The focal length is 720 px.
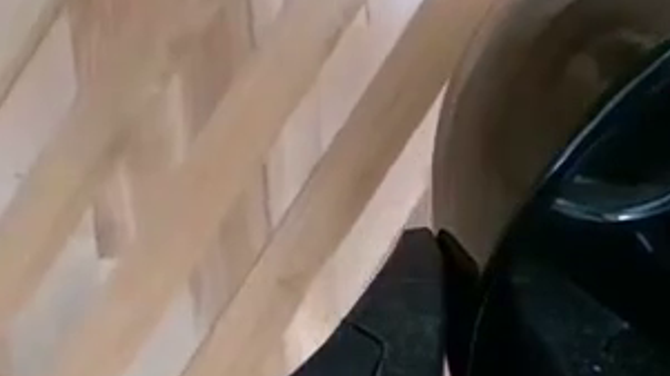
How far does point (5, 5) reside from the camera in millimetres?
150

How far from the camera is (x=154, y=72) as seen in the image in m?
0.157

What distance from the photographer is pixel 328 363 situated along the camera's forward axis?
6.8cm

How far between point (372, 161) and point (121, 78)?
5.8cm

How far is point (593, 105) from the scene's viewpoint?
82mm

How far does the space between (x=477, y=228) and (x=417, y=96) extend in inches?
3.10

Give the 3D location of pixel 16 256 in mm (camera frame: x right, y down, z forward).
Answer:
(-67, 14, 160)

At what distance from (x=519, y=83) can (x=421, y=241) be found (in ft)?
0.085

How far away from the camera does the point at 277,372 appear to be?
0.174 metres

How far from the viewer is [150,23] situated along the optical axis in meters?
0.156

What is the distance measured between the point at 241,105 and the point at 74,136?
0.036 m

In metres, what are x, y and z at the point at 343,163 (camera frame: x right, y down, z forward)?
(0.003, -0.006, 0.168)

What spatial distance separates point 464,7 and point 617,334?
4.34 inches

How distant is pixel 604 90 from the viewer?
82mm

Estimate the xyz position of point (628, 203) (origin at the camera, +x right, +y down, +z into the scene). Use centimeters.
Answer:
(7.3, 0.4, 17.3)

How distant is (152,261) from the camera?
0.543 feet

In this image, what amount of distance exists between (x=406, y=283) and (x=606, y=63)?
0.036 metres

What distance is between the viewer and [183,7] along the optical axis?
0.155 meters
